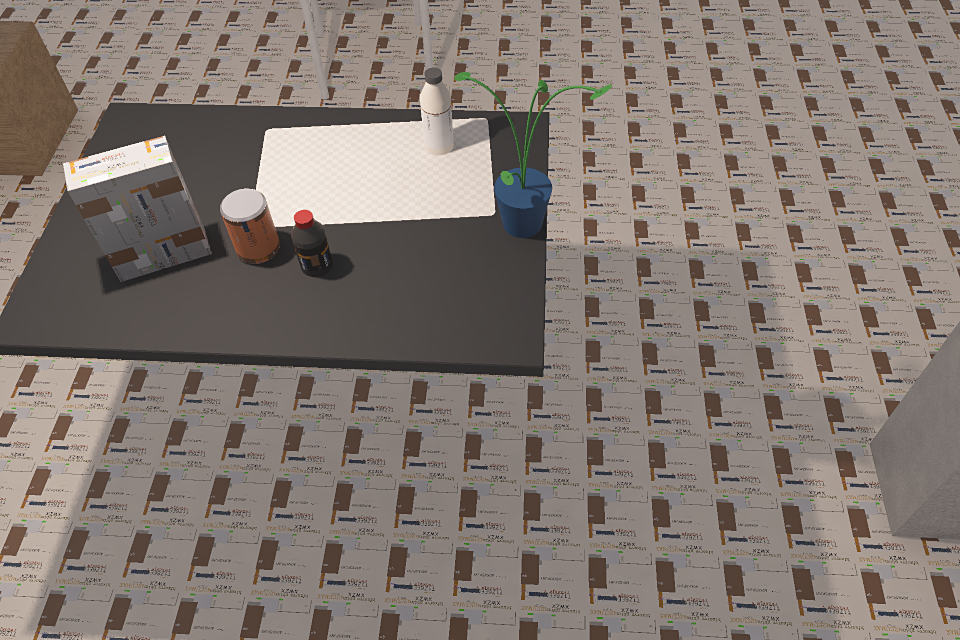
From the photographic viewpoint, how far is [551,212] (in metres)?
2.577

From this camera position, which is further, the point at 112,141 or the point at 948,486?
the point at 948,486

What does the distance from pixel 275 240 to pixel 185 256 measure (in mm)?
155

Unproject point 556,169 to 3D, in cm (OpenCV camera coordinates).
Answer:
(24.9, -49.1, 269.2)

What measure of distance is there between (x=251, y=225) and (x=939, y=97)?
256.8 centimetres

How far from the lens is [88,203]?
4.050 feet

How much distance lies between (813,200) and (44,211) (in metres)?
2.432

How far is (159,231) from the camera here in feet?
4.348

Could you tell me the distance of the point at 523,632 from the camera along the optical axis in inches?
71.49

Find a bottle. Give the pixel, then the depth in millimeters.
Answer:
(311, 245), 1308 millimeters

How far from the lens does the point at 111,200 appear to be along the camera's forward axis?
1.246m

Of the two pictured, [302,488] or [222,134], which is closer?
[222,134]

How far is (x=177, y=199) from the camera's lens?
1293 mm

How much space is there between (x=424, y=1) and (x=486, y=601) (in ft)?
6.173

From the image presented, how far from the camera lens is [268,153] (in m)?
1.553

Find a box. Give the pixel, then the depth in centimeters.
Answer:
(137, 208), 127.6 centimeters

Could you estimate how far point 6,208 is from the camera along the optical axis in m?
2.648

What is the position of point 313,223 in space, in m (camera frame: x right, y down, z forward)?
(-0.262, -0.152, 1.299)

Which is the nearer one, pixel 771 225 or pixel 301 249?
pixel 301 249
